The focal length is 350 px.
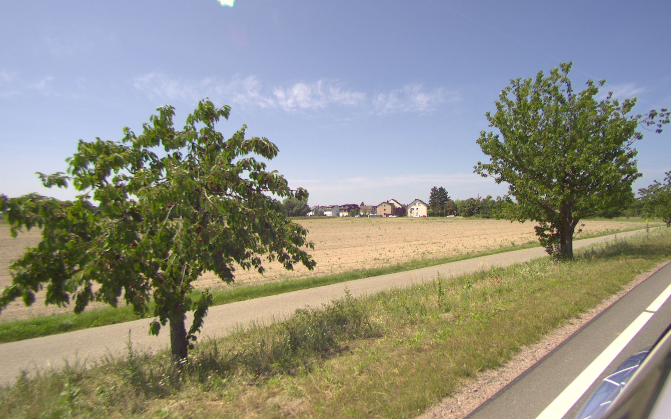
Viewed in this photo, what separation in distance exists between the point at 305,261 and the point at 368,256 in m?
4.19

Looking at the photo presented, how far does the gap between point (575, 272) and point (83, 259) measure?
10131 millimetres

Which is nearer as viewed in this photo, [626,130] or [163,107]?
[163,107]

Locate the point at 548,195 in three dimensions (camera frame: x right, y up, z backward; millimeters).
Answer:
(8114, 513, -13484)

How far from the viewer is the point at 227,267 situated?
56.7ft

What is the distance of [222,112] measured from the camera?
13.9 ft

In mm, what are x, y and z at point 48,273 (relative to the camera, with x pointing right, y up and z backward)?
(-3411, -730, -4167)

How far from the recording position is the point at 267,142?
480 cm

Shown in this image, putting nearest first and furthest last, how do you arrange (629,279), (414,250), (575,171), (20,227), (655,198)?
(20,227) → (629,279) → (575,171) → (414,250) → (655,198)

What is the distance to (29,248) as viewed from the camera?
4052 mm

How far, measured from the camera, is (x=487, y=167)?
52.9ft

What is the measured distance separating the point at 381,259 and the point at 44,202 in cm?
1760

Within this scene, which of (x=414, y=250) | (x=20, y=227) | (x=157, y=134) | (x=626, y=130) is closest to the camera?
(x=20, y=227)

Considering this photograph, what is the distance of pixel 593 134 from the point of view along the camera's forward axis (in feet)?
45.4

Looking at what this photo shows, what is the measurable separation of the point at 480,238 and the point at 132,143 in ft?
112

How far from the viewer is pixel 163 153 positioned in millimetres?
5258

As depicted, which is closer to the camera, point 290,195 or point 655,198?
point 290,195

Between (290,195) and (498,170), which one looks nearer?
(290,195)

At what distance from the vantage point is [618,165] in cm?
1246

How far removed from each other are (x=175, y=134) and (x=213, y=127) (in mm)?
909

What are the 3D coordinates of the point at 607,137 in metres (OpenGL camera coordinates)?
(9.38, 2.39, -12.19)

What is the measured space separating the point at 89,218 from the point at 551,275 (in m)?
10.3

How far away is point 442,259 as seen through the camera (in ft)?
63.4
